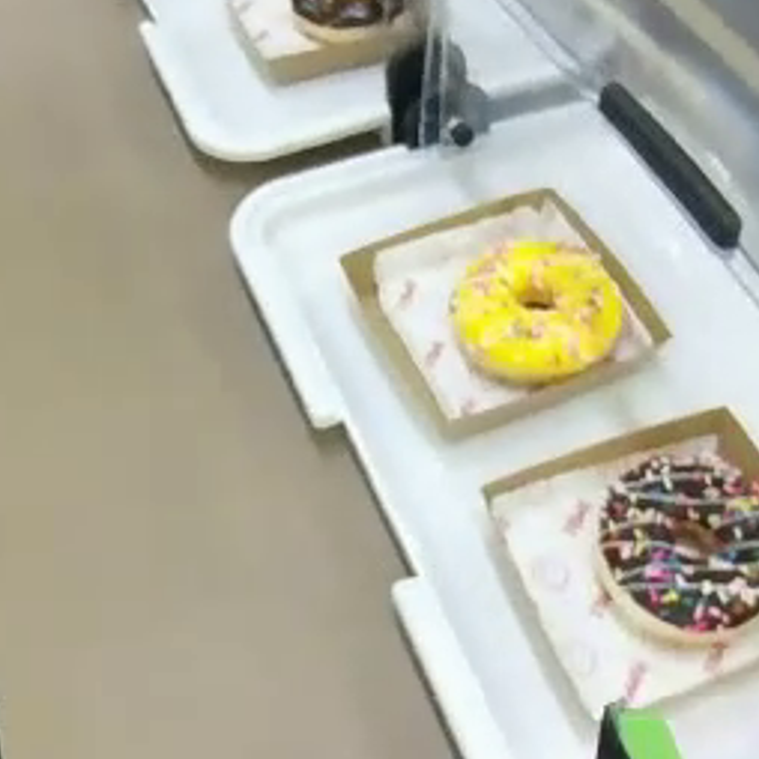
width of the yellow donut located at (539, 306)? That'd be about 3.7 in.
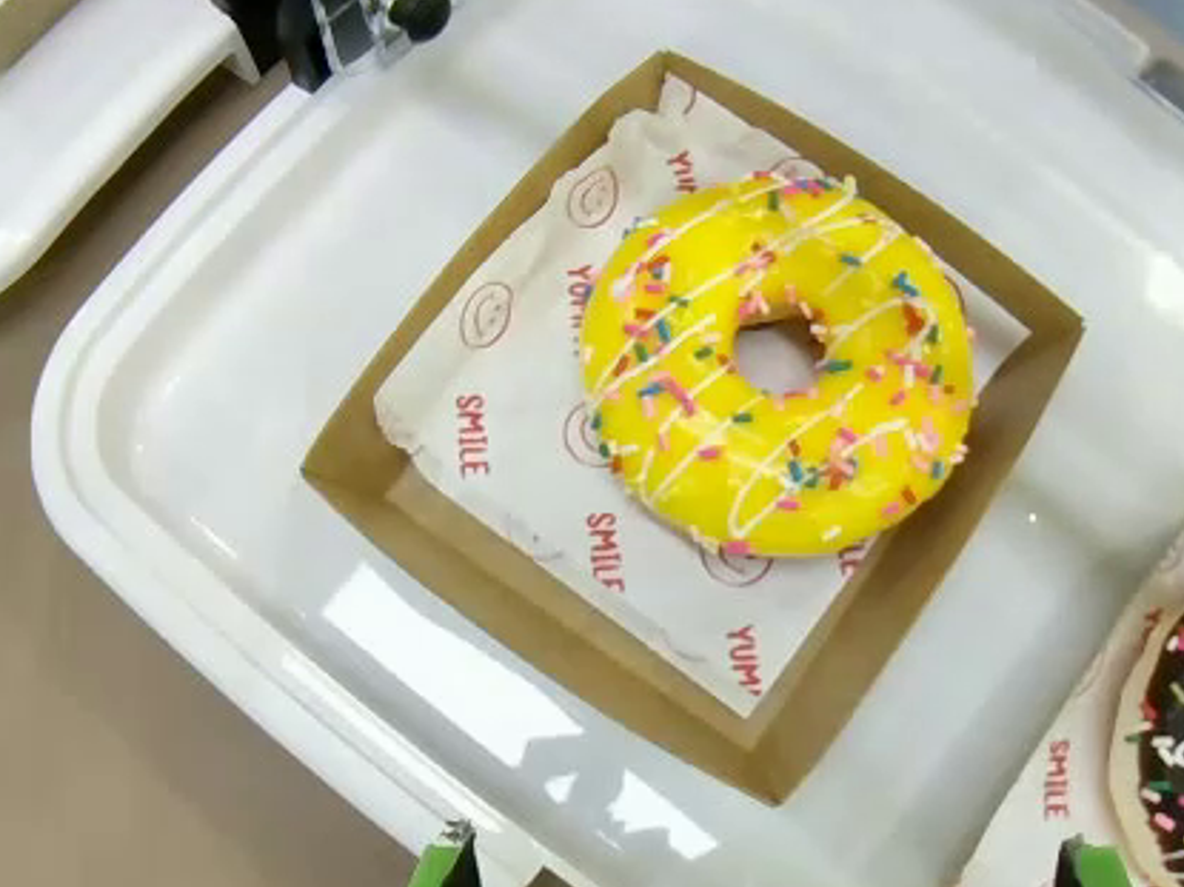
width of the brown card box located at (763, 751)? That'd be about 5.3 in.
